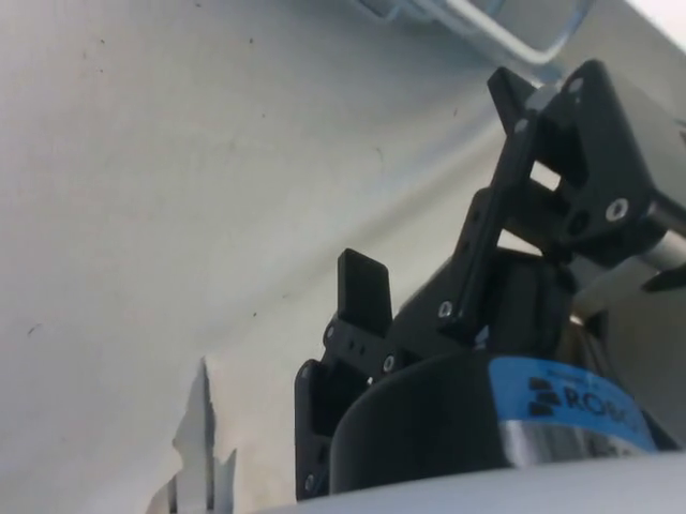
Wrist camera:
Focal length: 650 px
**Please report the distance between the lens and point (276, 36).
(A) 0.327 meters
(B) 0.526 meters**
(B)

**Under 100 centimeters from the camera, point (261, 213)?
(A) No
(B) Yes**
(B)

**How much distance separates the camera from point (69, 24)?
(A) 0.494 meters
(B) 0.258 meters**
(A)

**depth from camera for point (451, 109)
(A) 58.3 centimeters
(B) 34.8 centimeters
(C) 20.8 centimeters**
(A)

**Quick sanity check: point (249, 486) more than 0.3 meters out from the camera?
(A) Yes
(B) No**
(A)

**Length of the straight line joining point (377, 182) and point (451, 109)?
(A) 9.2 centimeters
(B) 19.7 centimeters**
(A)

